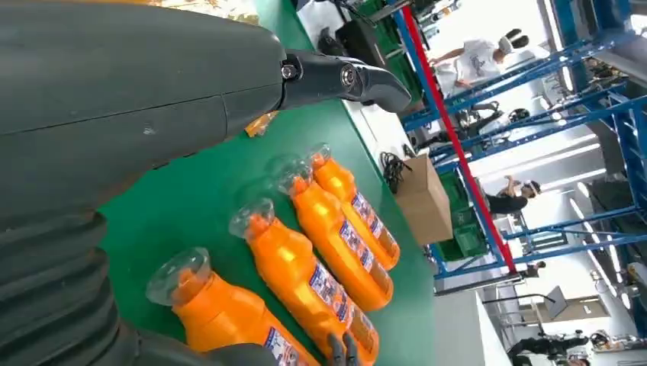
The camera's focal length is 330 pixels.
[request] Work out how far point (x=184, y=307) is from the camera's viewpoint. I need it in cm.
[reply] 26.6
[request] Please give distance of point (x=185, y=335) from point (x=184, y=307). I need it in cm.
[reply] 4.2
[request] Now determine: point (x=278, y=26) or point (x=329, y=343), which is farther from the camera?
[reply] point (x=278, y=26)
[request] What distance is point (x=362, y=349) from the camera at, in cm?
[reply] 44.2
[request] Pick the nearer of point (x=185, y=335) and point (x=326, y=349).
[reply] point (x=185, y=335)
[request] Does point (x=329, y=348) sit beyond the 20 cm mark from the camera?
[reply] yes
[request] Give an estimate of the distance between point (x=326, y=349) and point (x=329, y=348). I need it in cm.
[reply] 1.0
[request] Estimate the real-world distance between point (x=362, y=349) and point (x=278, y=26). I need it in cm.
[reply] 66.0
